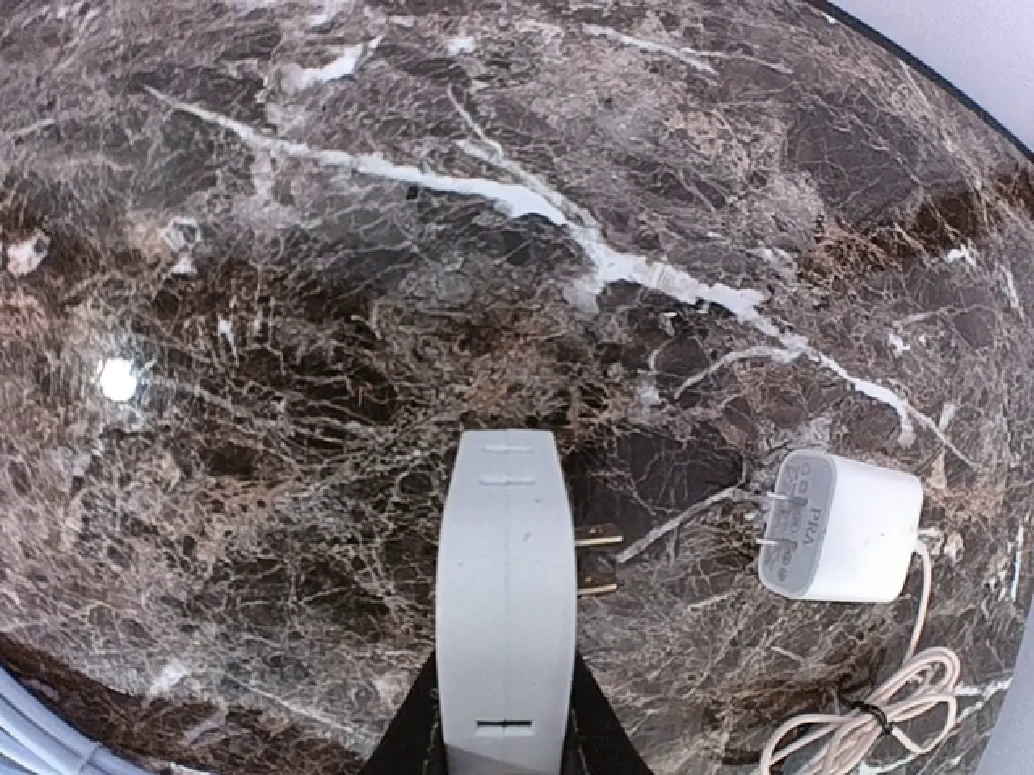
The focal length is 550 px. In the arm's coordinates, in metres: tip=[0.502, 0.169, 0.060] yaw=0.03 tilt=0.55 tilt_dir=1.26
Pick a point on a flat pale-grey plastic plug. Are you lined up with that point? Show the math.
Flat pale-grey plastic plug: pixel (503, 598)
Going straight down, the gripper lands at: (504, 669)
Offset right in the picture ≈ -0.005 m
Offset up in the picture ≈ 0.023 m
Picture right, in the arm's axes = (cos(yaw), sin(yaw)) = (cos(0.03), sin(0.03)) = (1.000, 0.030)
Picture up, in the arm's axes = (-sin(yaw), cos(yaw)) = (-0.030, 1.000)
Move = offset right × picture right + offset up × picture up = -0.005 × (1.000, 0.030) + 0.023 × (-0.030, 1.000) = (-0.006, 0.023) m
Goal = tip + move = (0.502, 0.169) + (-0.006, 0.023) = (0.496, 0.192) m
Length of the move = √((-0.006)² + 0.023²) = 0.024 m
Lined up (within 0.02 m)? 0.024 ≥ 0.02, so no
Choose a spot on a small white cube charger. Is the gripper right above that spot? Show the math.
Small white cube charger: pixel (840, 528)
Going straight down, the gripper lands at: (504, 669)
Offset right in the picture ≈ 0.096 m
Offset up in the picture ≈ 0.015 m
Picture right, in the arm's axes = (cos(yaw), sin(yaw)) = (cos(0.03), sin(0.03)) = (1.000, 0.030)
Picture up, in the arm's axes = (-sin(yaw), cos(yaw)) = (-0.030, 1.000)
Move = offset right × picture right + offset up × picture up = 0.096 × (1.000, 0.030) + 0.015 × (-0.030, 1.000) = (0.096, 0.018) m
Goal = tip + move = (0.502, 0.169) + (0.096, 0.018) = (0.598, 0.187) m
Length of the move = √(0.096² + 0.018²) = 0.098 m
Lined up (within 0.02 m)? 0.098 ≥ 0.02, so no
